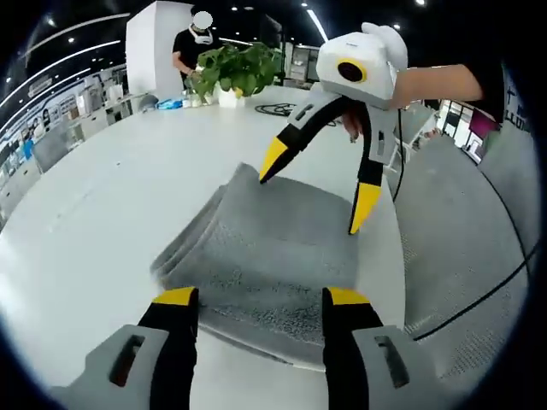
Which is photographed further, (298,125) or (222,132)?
(222,132)

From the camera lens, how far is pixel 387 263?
0.614 ft

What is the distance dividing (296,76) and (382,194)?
649.2 cm

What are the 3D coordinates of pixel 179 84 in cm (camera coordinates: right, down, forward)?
(-159.4, -223.4, 243.9)

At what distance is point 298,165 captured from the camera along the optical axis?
332 millimetres

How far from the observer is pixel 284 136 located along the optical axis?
0.178m

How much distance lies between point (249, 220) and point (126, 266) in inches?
6.37

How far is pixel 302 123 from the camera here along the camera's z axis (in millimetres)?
172

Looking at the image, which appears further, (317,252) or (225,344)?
(317,252)

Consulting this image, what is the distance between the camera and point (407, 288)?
0.164 meters

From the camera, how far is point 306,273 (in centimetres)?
16.7

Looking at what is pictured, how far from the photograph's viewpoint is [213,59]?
1.706ft

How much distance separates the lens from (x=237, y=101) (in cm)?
65.3

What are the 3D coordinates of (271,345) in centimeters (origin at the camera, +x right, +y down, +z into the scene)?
(0.4, 10.8, 11.1)

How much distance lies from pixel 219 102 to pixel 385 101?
769 millimetres

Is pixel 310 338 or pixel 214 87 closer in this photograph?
pixel 310 338

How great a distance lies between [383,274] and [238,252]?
17.5 centimetres

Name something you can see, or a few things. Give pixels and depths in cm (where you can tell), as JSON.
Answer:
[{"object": "white round table", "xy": [102, 213]}, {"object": "black shirt", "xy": [192, 47]}, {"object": "grey terry towel", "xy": [256, 256], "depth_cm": 17.7}, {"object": "green potted plant", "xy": [235, 73], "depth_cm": 52.7}, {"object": "black cable", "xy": [482, 298]}]
